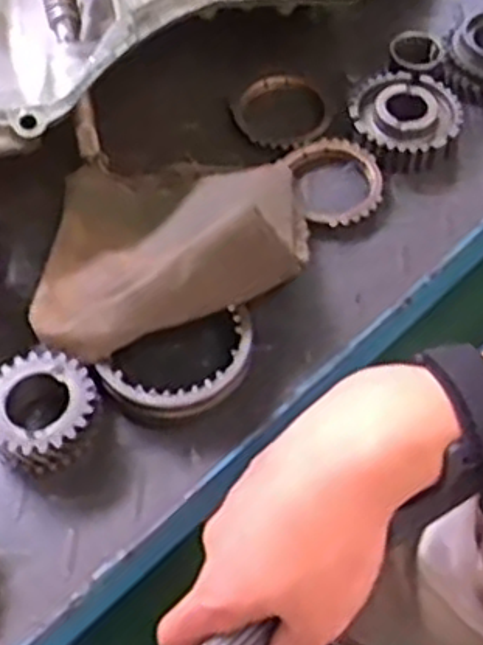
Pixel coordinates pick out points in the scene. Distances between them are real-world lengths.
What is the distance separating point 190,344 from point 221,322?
0.021m

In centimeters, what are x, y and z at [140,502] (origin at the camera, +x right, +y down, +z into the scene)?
(-4.8, 8.5, 45.4)

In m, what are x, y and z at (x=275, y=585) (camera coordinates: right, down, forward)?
(0.014, 0.101, 0.370)

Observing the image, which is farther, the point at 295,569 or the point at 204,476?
the point at 204,476

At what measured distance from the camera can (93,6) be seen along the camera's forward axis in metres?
0.565

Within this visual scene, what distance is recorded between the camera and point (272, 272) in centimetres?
48.1

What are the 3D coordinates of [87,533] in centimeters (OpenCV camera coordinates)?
(-7.2, 9.8, 44.7)

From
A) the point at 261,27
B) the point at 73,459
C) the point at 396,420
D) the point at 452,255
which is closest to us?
the point at 396,420

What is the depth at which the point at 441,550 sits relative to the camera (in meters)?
0.489

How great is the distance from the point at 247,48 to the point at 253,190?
17.2cm

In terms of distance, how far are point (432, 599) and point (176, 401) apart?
20.0cm

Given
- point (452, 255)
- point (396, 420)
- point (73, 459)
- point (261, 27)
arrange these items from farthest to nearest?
point (261, 27) > point (452, 255) > point (73, 459) > point (396, 420)

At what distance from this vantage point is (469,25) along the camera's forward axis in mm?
593

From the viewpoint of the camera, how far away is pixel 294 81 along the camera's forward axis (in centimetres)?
59.8

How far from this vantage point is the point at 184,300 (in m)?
0.467

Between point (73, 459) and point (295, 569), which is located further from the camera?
point (73, 459)

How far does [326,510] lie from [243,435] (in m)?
0.121

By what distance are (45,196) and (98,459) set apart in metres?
0.182

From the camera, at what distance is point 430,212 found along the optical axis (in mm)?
542

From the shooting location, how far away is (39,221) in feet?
1.811

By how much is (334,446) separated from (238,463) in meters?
0.117

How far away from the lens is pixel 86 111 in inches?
21.27
